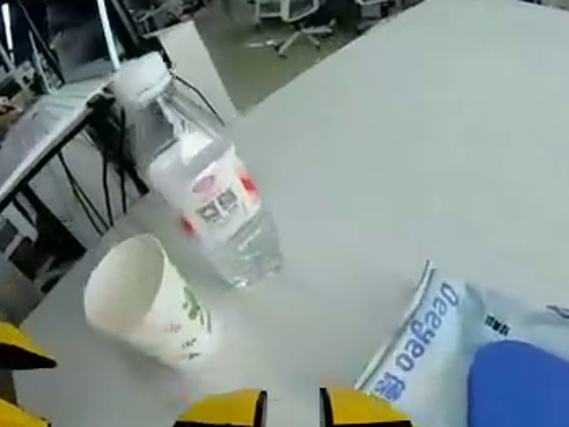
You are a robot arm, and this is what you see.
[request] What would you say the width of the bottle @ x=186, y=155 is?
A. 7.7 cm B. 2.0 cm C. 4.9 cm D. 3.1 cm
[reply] C
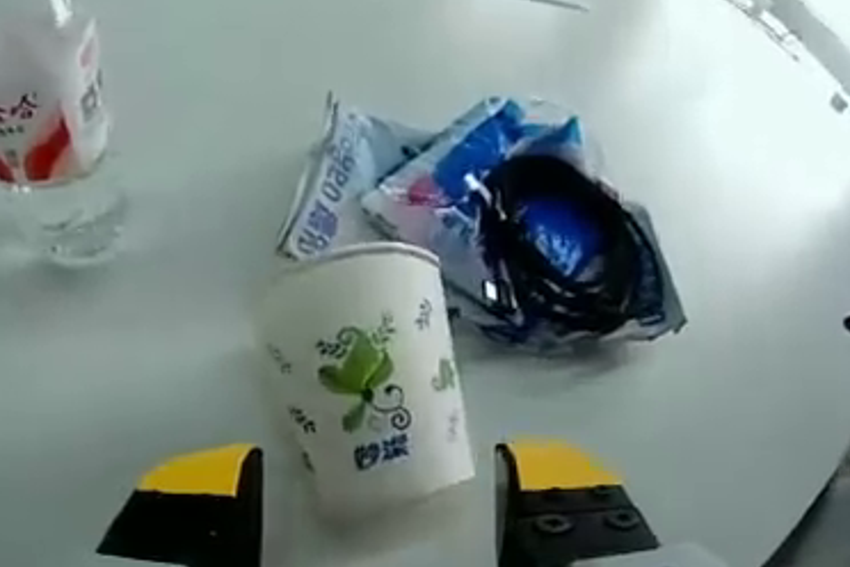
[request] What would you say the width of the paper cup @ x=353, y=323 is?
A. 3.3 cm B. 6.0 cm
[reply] B
